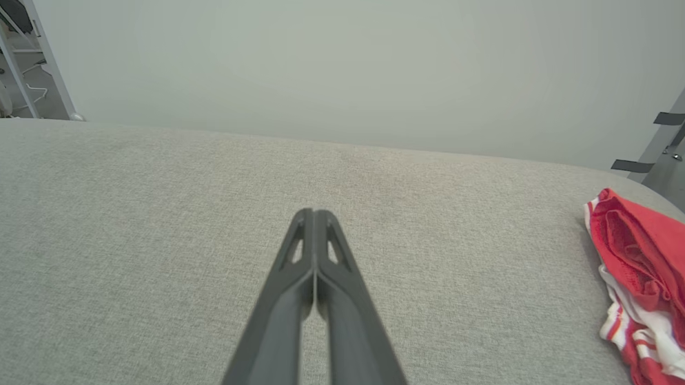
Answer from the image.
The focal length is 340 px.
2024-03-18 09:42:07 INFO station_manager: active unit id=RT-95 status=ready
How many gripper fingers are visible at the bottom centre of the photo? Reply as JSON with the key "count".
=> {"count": 2}
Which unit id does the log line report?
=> The log line reports the unit id RT-95.
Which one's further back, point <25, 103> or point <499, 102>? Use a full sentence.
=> Between point <499, 102> and point <25, 103>, the one that lies farther from the camera is point <25, 103>.
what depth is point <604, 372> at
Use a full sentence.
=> In this image, the depth of point <604, 372> is roughly 8.7 in.
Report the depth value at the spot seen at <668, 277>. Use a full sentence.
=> The estimated depth of the spot seen at <668, 277> from the camera is 9.8 in.
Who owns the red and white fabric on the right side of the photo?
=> The photo can't show who owns the red and white fabric, so I can't tell.
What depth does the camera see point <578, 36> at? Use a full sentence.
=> In this image, the depth of point <578, 36> is roughly 19.7 in.
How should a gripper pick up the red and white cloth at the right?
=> Pinch a raised fold of the cloth gently and lift it slowly so that it doesn't snag or slip.
